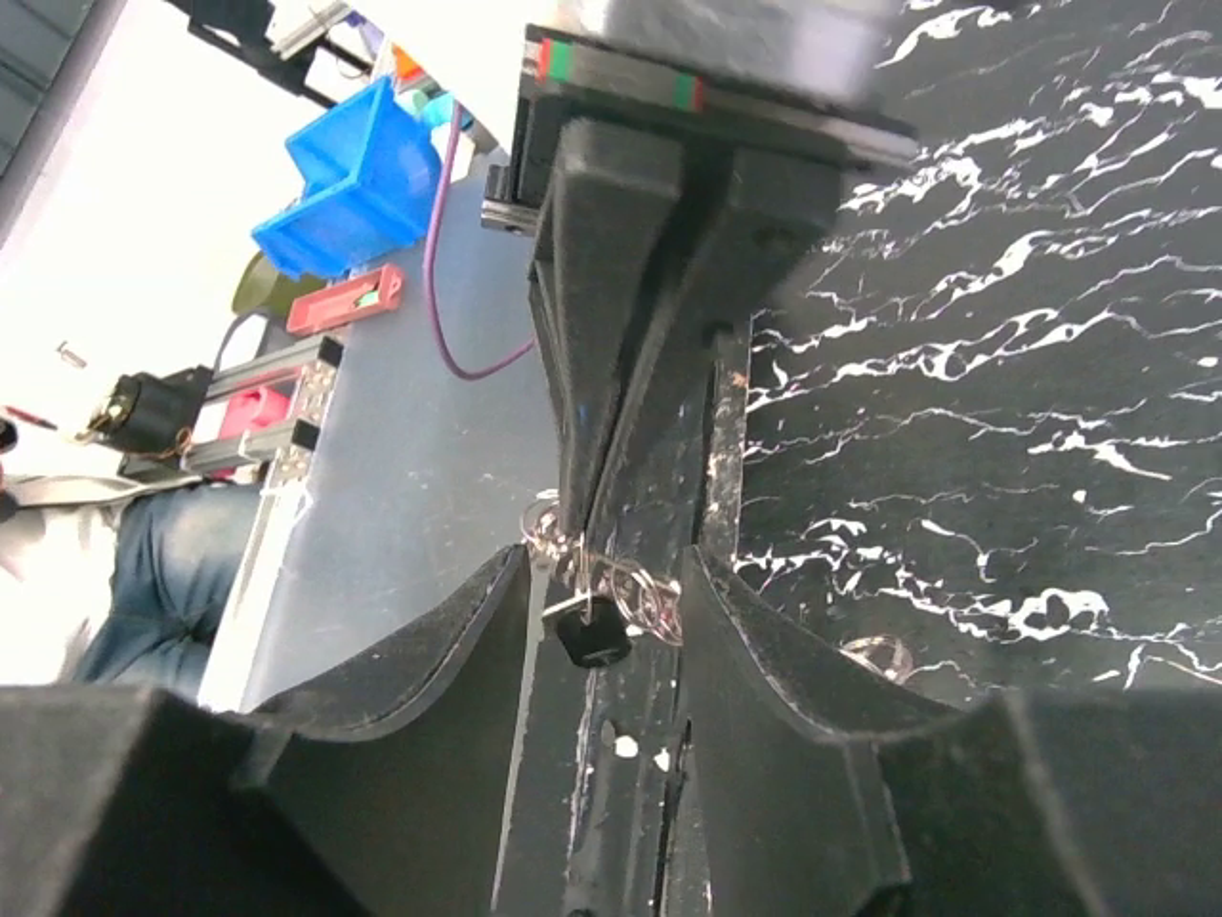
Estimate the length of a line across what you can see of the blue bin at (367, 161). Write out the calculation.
True span ≈ 24.4 cm
Edges: (260, 244), (428, 142)
Span in the image = √((428 - 260)² + (244 - 142)²) = 197 px
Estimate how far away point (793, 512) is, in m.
0.477
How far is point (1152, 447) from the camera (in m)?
0.375
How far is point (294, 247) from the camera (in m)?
0.923
